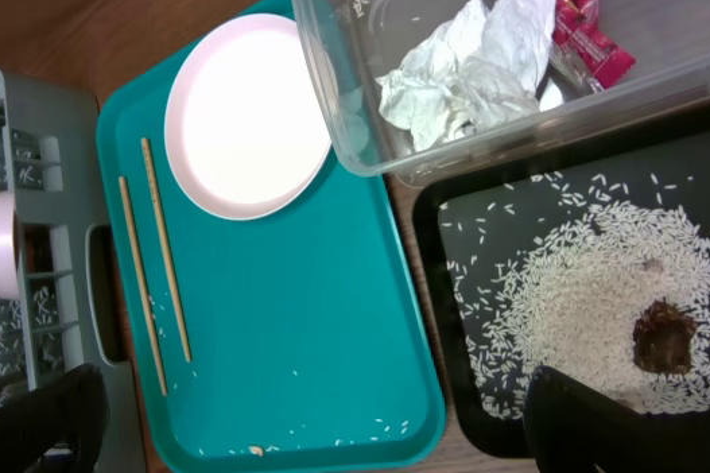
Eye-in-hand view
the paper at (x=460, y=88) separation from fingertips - 26 cm
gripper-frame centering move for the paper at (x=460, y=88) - 10 cm right, 4 cm up
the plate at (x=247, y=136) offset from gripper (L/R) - 6 cm left
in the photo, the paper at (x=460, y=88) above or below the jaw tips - above
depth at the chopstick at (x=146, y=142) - 47 cm
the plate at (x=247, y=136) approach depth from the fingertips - 34 cm
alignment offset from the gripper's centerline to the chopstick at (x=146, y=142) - 18 cm left, 4 cm down
